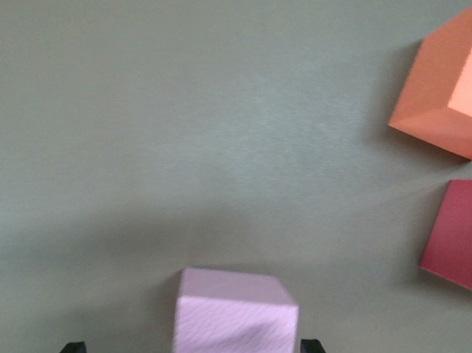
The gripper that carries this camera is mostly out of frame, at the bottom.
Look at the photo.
The orange block located at x=456, y=104, left of the hand or right of it?
Pretty sure it's right.

How much reach is still needed along the approach axis to get level with the pink block located at x=236, y=329, in millimetres?
20 millimeters in the pointing direction.

To point the jaws dead-on at the pink block located at x=236, y=329, how much should they move horizontally and vertically in the gripper's own frame, in millimetres?
20 millimeters right and 0 millimeters up, then it's aligned.

Determine the axial distance between the fingertips and the orange block located at x=456, y=104. [millimetres]
26 millimeters ahead.

